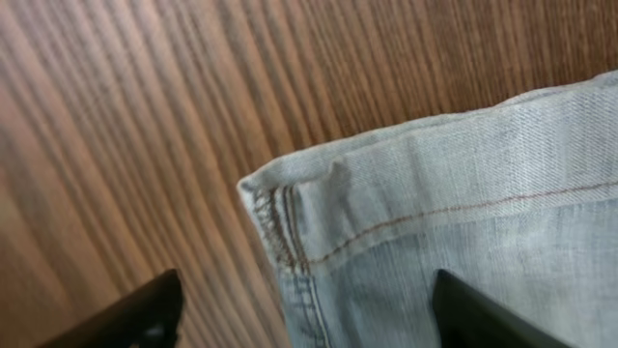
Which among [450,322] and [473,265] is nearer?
[450,322]

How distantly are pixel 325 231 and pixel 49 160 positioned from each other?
106mm

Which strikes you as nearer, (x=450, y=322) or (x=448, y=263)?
(x=450, y=322)

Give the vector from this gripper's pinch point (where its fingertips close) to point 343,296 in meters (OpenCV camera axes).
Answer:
(0.014, 0.011, 0.021)

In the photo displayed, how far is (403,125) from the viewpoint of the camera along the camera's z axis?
0.094m

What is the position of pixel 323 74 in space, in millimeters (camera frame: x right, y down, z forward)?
(4, -29, 92)

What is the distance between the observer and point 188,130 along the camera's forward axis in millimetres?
104

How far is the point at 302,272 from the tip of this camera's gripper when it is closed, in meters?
0.015

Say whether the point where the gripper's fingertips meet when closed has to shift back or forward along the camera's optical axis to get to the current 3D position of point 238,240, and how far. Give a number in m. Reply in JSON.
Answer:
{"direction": "forward", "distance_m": 0.022}

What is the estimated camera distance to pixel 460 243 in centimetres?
10.6

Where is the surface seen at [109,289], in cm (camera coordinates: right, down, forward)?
(-8.8, 5.0, 13.7)

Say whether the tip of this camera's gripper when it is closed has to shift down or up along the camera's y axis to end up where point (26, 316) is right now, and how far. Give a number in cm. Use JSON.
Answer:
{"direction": "down", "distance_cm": 3.5}

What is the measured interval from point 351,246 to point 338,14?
0.240 feet

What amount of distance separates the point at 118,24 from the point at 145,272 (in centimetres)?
9.4

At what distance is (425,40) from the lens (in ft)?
0.279

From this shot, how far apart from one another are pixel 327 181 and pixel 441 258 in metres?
0.050

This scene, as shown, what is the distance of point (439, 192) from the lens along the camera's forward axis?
10.1 cm

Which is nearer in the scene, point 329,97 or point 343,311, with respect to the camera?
point 329,97

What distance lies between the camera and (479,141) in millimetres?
93

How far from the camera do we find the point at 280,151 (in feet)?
0.336

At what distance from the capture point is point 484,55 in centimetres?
8.5

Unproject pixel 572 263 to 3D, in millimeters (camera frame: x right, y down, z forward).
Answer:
(88, 30, 104)

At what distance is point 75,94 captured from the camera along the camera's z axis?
0.104m

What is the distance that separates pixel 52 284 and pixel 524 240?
19.3 centimetres

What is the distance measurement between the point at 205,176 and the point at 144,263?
5.1 cm
